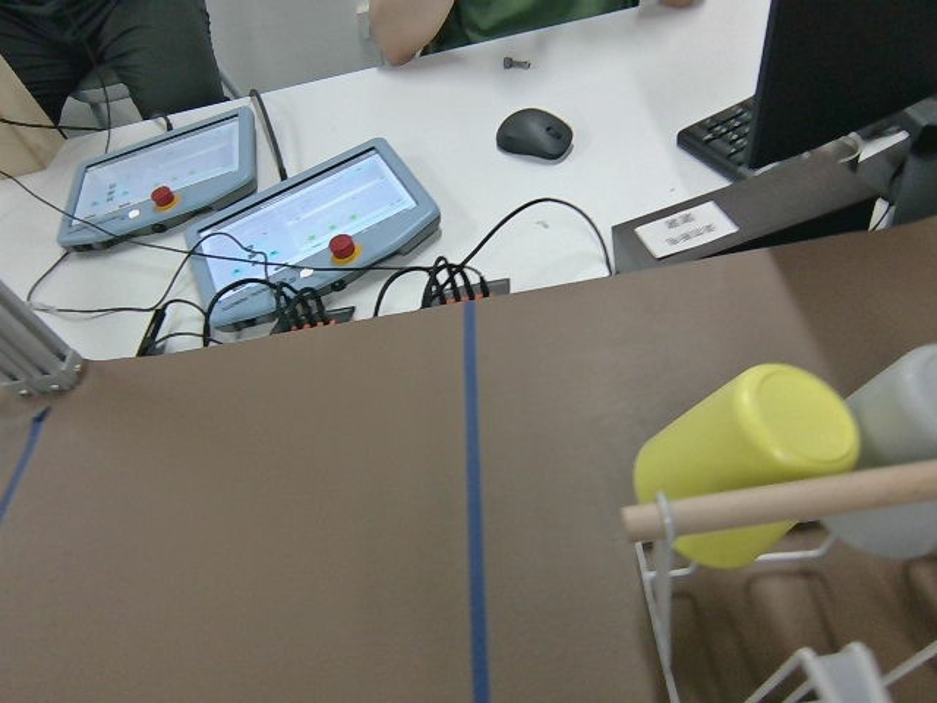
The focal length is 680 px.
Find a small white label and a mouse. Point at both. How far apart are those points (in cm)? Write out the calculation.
Small white label: pixel (697, 226), depth: about 63.3 cm
Mouse: pixel (532, 132), depth: about 86.2 cm
Gap across the image: about 20.9 cm
Depth gap = 86.2 - 63.3 = 22.9 cm
Distance = sqrt(gap across the image^2 + depth gap^2) = sqrt(20.9^2 + 22.9^2) = 31.0 cm
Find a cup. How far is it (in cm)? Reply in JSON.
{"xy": [776, 425], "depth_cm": 27.5}
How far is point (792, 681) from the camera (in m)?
0.350
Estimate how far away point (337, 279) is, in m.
0.762
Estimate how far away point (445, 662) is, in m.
0.401
